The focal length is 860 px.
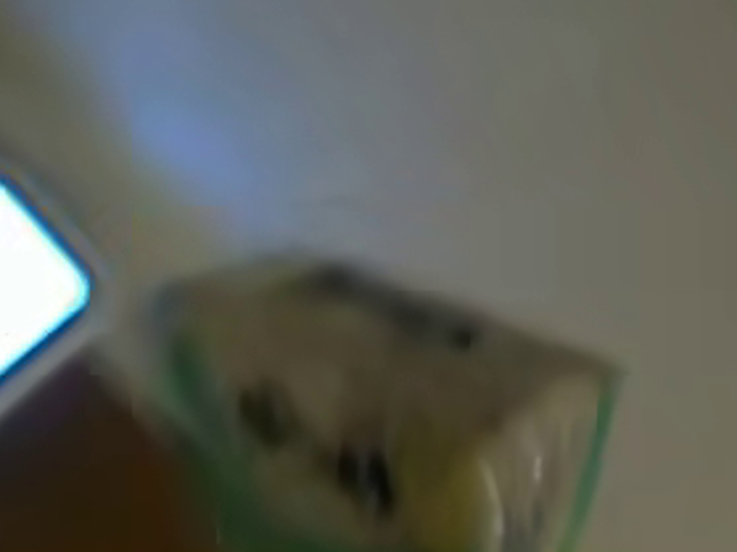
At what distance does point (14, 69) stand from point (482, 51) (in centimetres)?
21.4

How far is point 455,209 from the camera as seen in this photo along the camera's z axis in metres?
0.35

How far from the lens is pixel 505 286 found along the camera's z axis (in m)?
0.36

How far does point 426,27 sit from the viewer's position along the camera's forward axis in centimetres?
31.2

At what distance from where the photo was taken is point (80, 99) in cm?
39.3

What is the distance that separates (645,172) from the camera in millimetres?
306

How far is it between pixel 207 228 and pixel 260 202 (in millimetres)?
36

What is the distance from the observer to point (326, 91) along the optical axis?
343 millimetres

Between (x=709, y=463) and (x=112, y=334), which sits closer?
(x=709, y=463)

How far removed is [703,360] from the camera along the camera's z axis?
0.34 metres

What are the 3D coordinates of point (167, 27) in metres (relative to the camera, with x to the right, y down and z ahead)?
(-0.078, -0.097, 0.356)

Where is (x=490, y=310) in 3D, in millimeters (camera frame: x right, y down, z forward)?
(53, 15, 368)

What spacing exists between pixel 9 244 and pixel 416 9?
0.628 ft

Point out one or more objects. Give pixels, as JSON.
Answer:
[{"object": "small carton", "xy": [379, 503]}]

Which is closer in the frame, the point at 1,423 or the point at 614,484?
the point at 614,484

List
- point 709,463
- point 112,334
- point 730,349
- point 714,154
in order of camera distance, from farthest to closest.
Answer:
1. point 112,334
2. point 709,463
3. point 730,349
4. point 714,154

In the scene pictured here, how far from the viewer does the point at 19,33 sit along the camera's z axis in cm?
38.6

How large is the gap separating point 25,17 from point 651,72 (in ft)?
0.84
